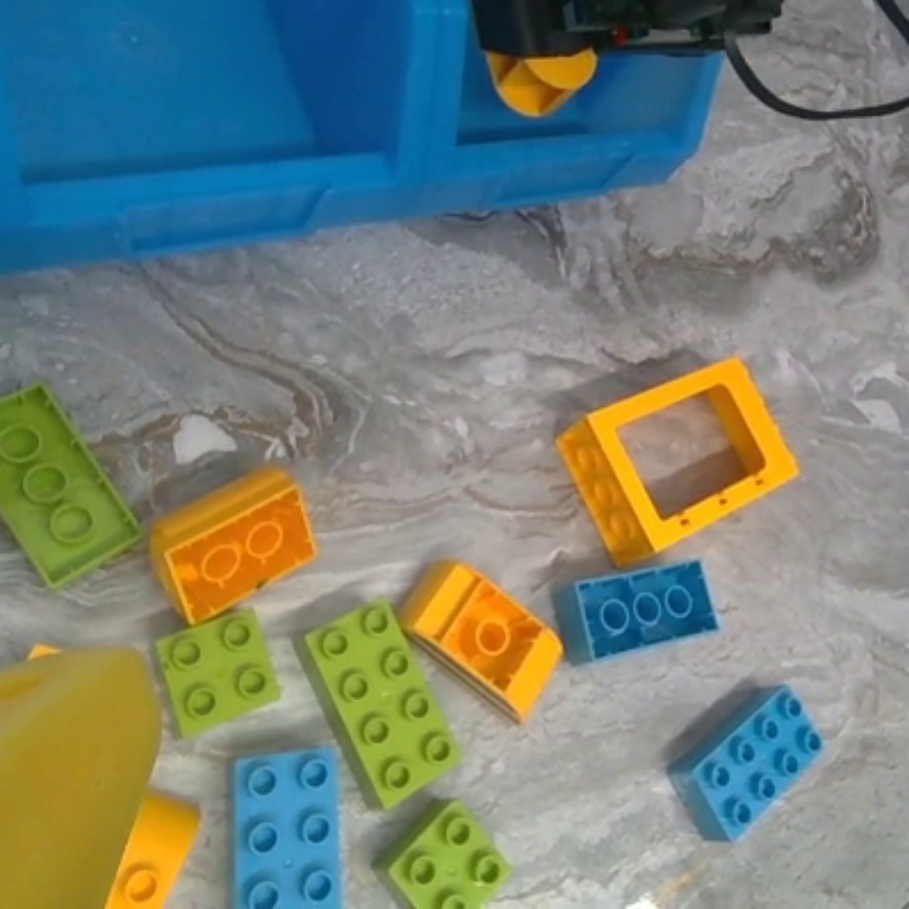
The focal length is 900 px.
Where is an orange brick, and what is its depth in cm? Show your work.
Location: (240, 538)
Endpoints: (163, 579), (305, 507)
Span in pixels = sqrt((305 - 163)**2 + (579 - 507)**2) = 159 px
Physical span ~ 5.0 cm
Distance from the camera = focal length * physical span / span in pixels = 900 * 5.0 / 159 = 28.3 cm
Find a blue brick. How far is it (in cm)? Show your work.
Location: (757, 755)
Endpoints: (690, 814), (805, 716)
Span in pixels = sqrt((805 - 690)**2 + (814 - 716)**2) = 151 px
Physical span ~ 6.5 cm
Distance from the camera = focal length * physical span / span in pixels = 900 * 6.5 / 151 = 38.7 cm
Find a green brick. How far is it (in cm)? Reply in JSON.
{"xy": [58, 504], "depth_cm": 29.2}
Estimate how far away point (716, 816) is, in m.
0.35
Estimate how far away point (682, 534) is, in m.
0.37
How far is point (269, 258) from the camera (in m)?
0.37
